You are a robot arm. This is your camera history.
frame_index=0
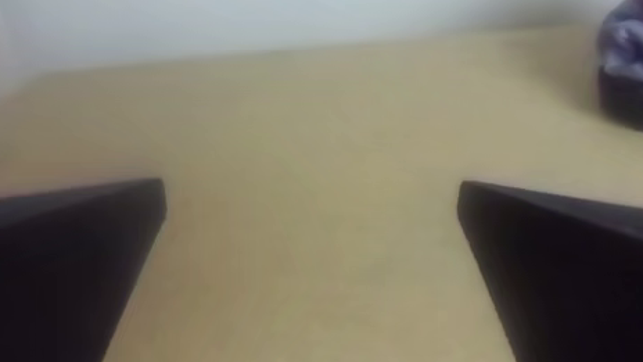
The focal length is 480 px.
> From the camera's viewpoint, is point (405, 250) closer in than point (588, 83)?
yes
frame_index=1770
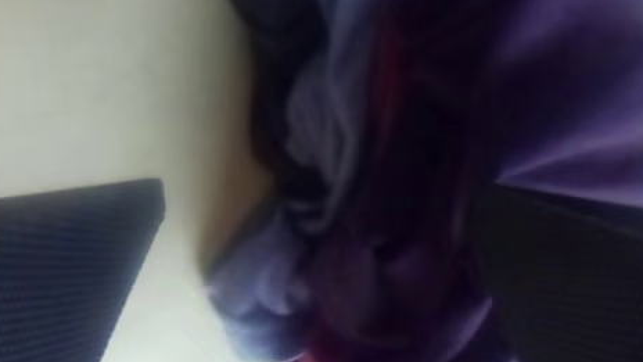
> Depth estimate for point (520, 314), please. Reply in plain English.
The z-distance from the camera to point (520, 314) is 8.5 centimeters.
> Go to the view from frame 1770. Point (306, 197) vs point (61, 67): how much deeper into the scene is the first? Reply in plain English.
Behind point (61, 67), at a greater camera distance, sits point (306, 197), by 5.8 centimeters.
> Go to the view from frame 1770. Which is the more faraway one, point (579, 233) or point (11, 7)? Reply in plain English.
Measured from the camera, the farther of point (579, 233) and point (11, 7) is point (11, 7).
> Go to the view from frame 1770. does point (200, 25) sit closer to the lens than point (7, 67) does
no
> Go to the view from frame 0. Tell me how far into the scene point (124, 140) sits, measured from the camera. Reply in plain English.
From the lens, point (124, 140) is about 51.1 centimeters away.
